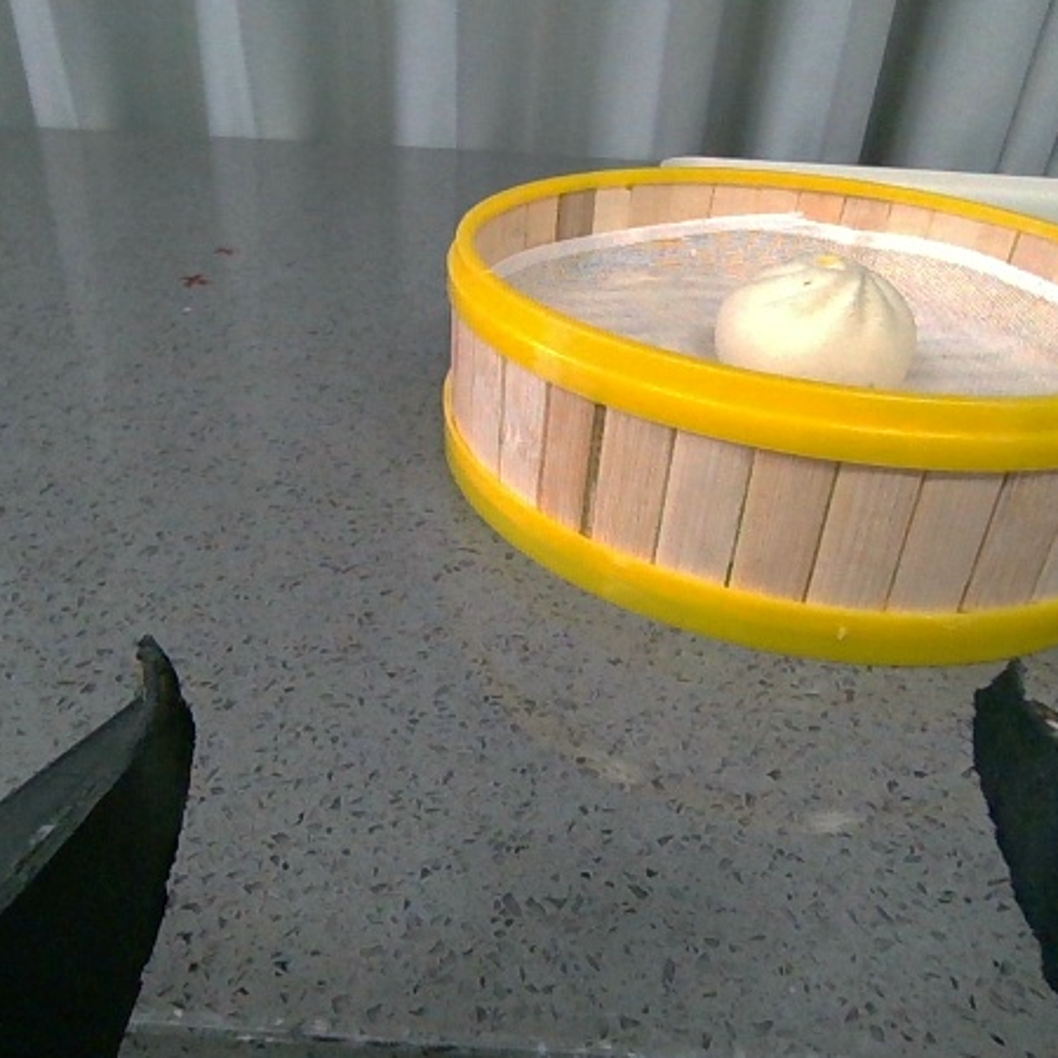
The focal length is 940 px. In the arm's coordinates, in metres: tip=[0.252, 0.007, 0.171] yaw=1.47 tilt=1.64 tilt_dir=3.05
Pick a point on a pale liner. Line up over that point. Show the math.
Pale liner: at (633, 297)
Going straight down, the gripper lands: below the picture
Error right in the picture ≈ 0.045 m
Error up in the picture ≈ 0.270 m
Picture right, in the arm's axes = (cos(yaw), sin(yaw)) = (cos(1.47), sin(1.47)) = (0.101, 0.995)
Picture up, in the arm's axes = (-sin(yaw), cos(yaw)) = (-0.995, 0.101)
Move = error right · picture right + error up · picture up = 0.045 · (0.101, 0.995) + 0.270 · (-0.995, 0.101) = (-0.264, 0.072) m
Goal = tip + move = (0.252, 0.007) + (-0.264, 0.072) = (-0.012, 0.079) m
Distance to move = √((-0.264)² + 0.072²) = 0.274 m
Lined up before moving (within 0.02 m)? 0.274 ≥ 0.02, so no
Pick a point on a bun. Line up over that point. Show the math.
Bun: at (817, 320)
Going straight down, the gripper lands: below the picture
Error right in the picture ≈ 0.083 m
Error up in the picture ≈ 0.181 m
Picture right, in the arm's axes = (cos(yaw), sin(yaw)) = (cos(1.47), sin(1.47)) = (0.101, 0.995)
Picture up, in the arm's axes = (-sin(yaw), cos(yaw)) = (-0.995, 0.101)
Move = error right · picture right + error up · picture up = 0.083 · (0.101, 0.995) + 0.181 · (-0.995, 0.101) = (-0.172, 0.101) m
Goal = tip + move = (0.252, 0.007) + (-0.172, 0.101) = (0.080, 0.108) m
Distance to move = √((-0.172)² + 0.101²) = 0.199 m
Lined up before moving (within 0.02 m)? 0.199 ≥ 0.02, so no
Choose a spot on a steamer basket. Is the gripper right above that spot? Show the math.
Steamer basket: at (777, 520)
Going straight down, the gripper lands: below the picture
Error right in the picture ≈ 0.055 m
Error up in the picture ≈ 0.104 m
Picture right, in the arm's axes = (cos(yaw), sin(yaw)) = (cos(1.47), sin(1.47)) = (0.101, 0.995)
Picture up, in the arm's axes = (-sin(yaw), cos(yaw)) = (-0.995, 0.101)
Move = error right · picture right + error up · picture up = 0.055 · (0.101, 0.995) + 0.104 · (-0.995, 0.101) = (-0.098, 0.065) m
Goal = tip + move = (0.252, 0.007) + (-0.098, 0.065) = (0.154, 0.072) m
Distance to move = √((-0.098)² + 0.065²) = 0.118 m
Lined up (within 0.02 m)? 0.118 ≥ 0.02, so no
